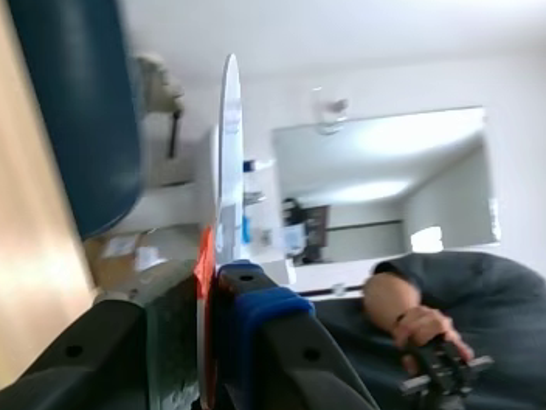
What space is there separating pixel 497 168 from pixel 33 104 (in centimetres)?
242.6

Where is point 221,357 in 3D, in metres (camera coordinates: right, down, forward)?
(-0.010, 0.029, 0.113)

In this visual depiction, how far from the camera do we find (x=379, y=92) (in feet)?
8.983

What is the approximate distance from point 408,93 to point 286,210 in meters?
0.768

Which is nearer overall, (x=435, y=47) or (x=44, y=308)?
(x=44, y=308)

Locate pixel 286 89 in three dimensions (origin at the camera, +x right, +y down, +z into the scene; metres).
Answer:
(0.058, -0.508, 2.764)

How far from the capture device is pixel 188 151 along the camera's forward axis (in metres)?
2.669

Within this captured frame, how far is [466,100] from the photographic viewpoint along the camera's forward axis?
106.66 inches

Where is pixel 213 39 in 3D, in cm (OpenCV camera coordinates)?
(-22.7, -62.1, 236.7)

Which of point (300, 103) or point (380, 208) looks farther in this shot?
point (380, 208)

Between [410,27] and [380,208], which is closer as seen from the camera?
[410,27]

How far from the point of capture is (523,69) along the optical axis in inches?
106.52

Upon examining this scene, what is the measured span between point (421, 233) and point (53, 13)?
9.275 ft

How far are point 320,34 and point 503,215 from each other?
1100 millimetres

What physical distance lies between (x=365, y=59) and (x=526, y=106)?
0.735m

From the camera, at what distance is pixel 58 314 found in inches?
21.37

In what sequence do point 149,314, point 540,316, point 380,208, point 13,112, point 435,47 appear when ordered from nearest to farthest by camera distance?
point 149,314 < point 13,112 < point 540,316 < point 435,47 < point 380,208

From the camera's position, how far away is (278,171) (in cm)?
297.5

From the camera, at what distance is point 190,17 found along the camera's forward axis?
218.0 cm

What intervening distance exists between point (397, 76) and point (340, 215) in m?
0.780

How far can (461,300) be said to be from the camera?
1122mm

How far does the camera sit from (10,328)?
17.62 inches

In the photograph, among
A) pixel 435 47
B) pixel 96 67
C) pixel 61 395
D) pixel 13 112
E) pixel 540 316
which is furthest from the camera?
pixel 435 47
